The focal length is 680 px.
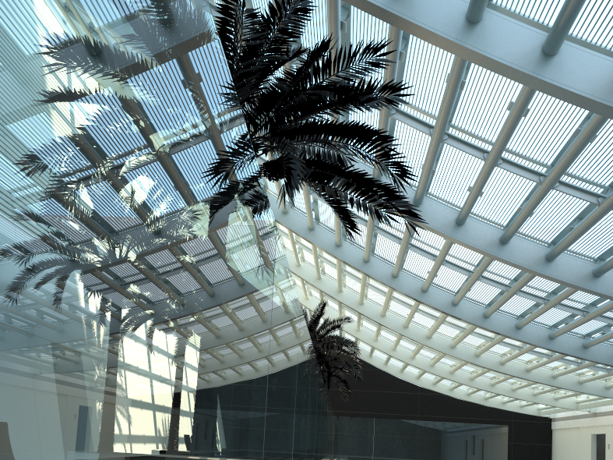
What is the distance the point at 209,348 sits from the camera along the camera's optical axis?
270 centimetres

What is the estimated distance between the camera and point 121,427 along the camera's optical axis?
5.35ft

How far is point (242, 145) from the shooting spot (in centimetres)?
346

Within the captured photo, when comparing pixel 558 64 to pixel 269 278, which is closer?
pixel 269 278

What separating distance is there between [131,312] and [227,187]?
1.39 meters

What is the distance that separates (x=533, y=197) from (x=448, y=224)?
2.68 metres

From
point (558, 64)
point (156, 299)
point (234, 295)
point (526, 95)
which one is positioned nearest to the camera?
point (156, 299)

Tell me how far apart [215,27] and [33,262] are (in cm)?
178

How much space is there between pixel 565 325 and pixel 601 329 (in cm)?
119

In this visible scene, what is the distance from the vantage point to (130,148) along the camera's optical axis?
174 cm

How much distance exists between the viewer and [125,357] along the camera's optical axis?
167 cm

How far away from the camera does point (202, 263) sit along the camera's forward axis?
101 inches

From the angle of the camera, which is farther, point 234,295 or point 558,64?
point 558,64

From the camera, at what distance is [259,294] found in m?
4.20

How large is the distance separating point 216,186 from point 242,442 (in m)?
1.54

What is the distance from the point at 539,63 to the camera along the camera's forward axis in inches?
333

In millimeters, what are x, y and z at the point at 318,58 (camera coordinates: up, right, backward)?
(1694, 109, -7390)

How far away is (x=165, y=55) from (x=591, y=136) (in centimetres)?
857

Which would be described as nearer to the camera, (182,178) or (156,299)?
(156,299)

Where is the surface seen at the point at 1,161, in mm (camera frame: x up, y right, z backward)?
(108, -481, -1096)

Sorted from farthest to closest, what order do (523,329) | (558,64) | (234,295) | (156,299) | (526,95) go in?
(523,329) > (526,95) > (558,64) > (234,295) > (156,299)

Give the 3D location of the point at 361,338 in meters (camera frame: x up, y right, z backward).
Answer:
(-5.08, 2.59, -31.84)

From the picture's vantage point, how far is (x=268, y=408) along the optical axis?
4.80 m
